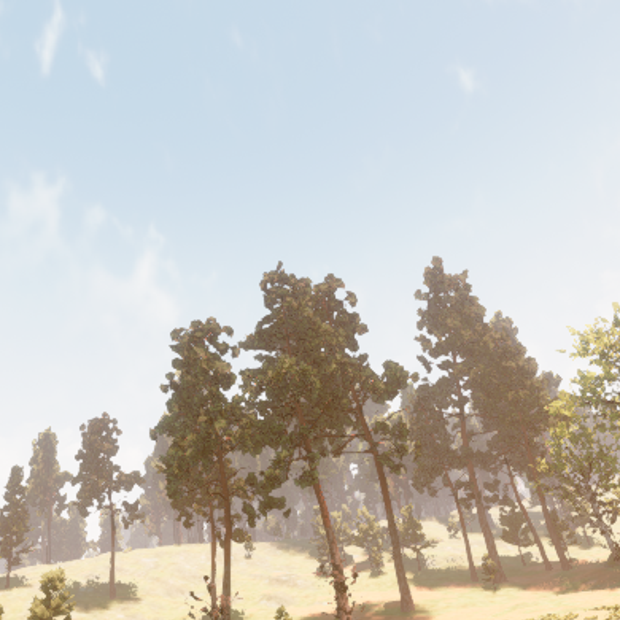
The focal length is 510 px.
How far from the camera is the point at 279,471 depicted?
40.3m

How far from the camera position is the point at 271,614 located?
181ft

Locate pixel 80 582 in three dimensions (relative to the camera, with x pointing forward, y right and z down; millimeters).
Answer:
(70042, -32116, 38780)

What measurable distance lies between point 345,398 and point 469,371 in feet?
80.7

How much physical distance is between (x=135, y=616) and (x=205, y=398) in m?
33.2

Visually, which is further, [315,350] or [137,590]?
[137,590]

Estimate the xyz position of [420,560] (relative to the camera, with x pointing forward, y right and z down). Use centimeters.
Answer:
(7102, 1645, 3730)

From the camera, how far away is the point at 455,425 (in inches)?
2725

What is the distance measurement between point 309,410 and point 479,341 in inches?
1057

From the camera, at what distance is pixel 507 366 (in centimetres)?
6074

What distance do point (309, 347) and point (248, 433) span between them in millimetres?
12158

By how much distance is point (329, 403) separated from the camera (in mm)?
49274

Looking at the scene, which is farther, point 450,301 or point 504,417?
point 450,301

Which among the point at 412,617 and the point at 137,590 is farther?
the point at 137,590

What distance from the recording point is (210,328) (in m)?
49.8

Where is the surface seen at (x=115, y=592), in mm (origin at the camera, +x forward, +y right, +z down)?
(64100, -25045, 36915)

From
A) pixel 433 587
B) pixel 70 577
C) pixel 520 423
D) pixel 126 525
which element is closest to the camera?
pixel 433 587

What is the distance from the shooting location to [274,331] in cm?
5278

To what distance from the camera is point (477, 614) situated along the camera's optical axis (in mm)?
37698

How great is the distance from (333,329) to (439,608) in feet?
97.7

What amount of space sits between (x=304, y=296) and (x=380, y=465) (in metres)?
19.2

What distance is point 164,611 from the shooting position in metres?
60.3

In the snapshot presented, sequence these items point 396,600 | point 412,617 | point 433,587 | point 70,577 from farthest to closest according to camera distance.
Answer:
point 70,577 → point 433,587 → point 396,600 → point 412,617
